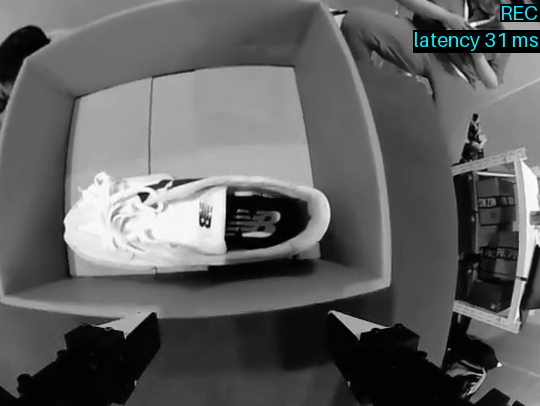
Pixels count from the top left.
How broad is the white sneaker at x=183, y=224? Approximately 0.070 m.
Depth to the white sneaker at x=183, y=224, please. 0.187 m from the camera.
